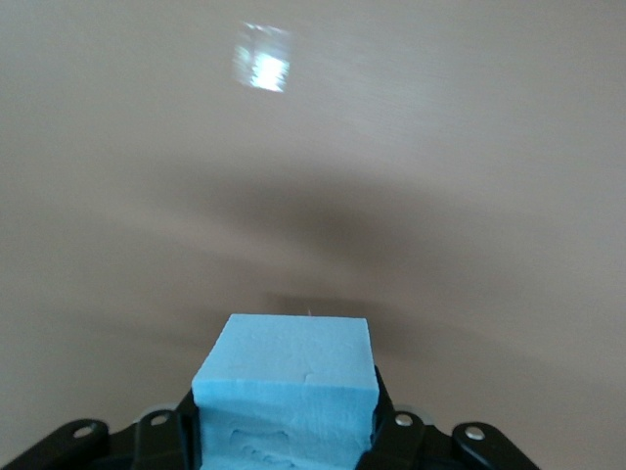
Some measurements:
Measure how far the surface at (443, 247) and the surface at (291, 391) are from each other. about 13.5 cm
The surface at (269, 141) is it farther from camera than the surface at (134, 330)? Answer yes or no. no
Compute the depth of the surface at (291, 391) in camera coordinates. about 12.4 cm
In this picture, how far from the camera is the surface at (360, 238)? about 22.4 cm
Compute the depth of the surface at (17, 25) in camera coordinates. about 20.7 cm
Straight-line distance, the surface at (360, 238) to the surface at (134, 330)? about 16.4 cm
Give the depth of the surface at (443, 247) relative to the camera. about 22.1 cm
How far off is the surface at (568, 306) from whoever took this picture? about 22.4 cm
